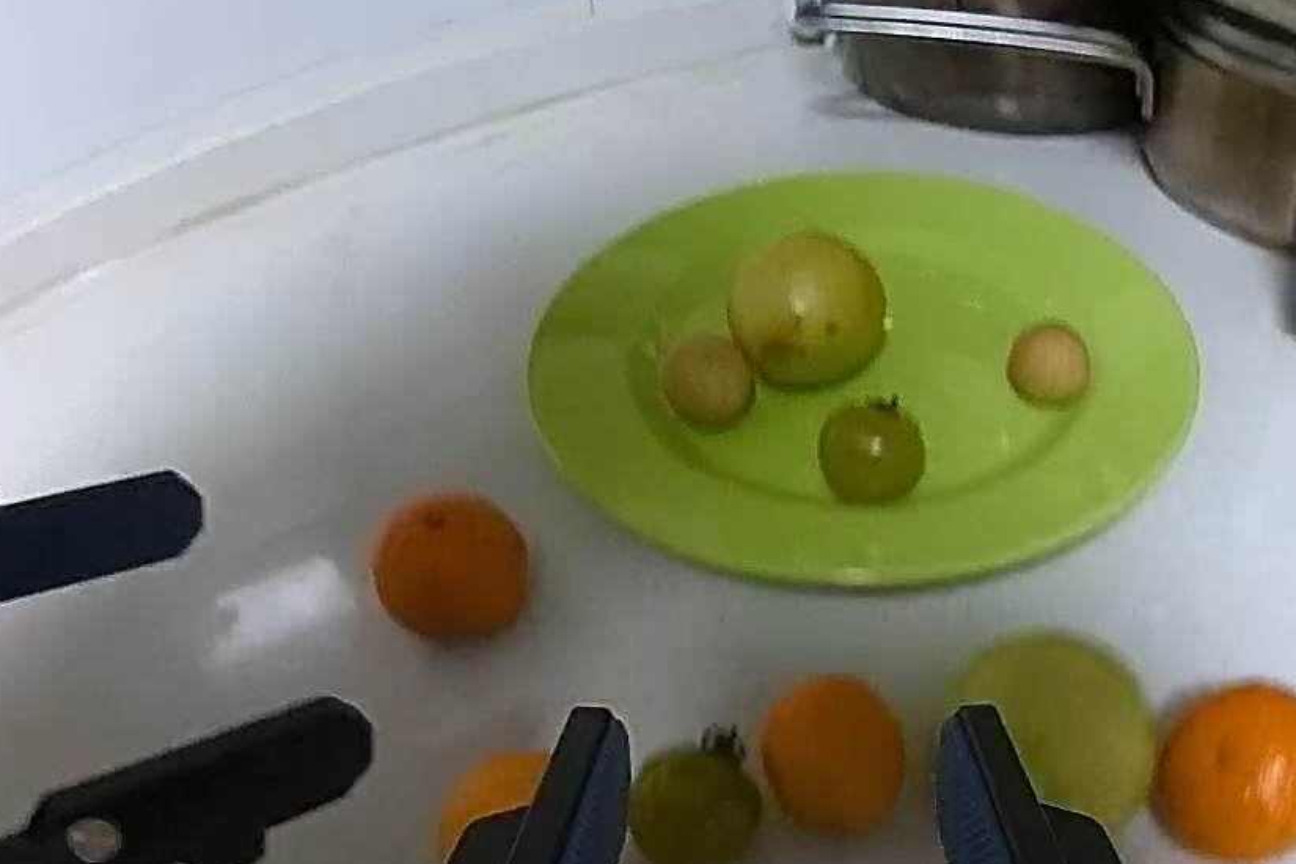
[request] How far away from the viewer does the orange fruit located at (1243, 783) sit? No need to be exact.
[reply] About 17 cm.
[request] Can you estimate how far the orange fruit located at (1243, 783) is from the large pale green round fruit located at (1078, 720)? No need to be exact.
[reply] About 4 cm.
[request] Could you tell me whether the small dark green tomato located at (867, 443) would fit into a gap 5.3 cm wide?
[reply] Yes.
